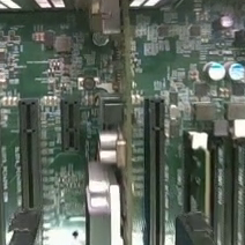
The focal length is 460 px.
Where along the depth axis is point [167, 149], counting from the camera?
(A) 493 millimeters
(B) 232 millimeters
(C) 718 millimeters
(D) 338 millimeters
(B)
What's nearer the camera in this picture, the gpu at [106, 197] or point [177, 27]?
(A) the gpu at [106, 197]
(B) point [177, 27]
(A)
How far back from the lens is point [34, 109]?
(A) 405 millimeters
(B) 219 millimeters
(C) 750 millimeters
(B)
